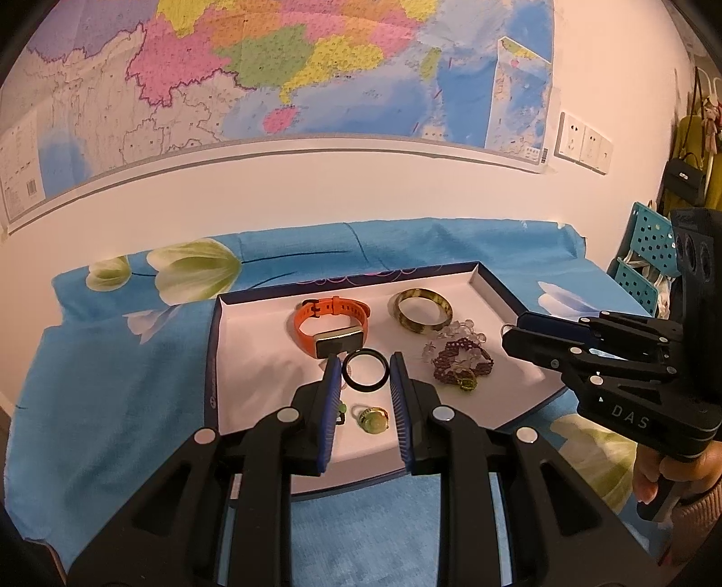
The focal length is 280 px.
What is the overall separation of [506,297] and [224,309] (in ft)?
0.97

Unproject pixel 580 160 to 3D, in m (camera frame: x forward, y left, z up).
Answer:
(0.387, -0.440, 0.265)

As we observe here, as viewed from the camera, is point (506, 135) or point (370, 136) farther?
point (506, 135)

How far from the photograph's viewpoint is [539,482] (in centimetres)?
4.6

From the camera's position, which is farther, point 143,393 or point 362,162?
point 362,162

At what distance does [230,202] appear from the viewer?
0.28 metres

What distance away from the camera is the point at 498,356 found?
0.24m

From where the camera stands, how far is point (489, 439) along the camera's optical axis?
7.3 cm

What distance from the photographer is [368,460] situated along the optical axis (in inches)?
6.42

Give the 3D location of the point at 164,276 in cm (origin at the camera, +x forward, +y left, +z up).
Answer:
(27.8, 24.6, 1.8)

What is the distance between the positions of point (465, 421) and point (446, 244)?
336 mm

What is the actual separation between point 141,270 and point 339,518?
0.34m

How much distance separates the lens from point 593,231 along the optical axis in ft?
1.77

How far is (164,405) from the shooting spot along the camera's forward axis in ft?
0.55

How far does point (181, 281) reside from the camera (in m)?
0.29

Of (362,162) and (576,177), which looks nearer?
(362,162)

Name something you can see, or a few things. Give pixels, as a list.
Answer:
- clear bead bracelet (465, 328)
- orange watch band (312, 312)
- black ring (364, 389)
- mottled bangle (420, 328)
- purple bead bracelet (460, 357)
- blue flowered cloth (113, 384)

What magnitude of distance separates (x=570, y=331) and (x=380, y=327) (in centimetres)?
17.0
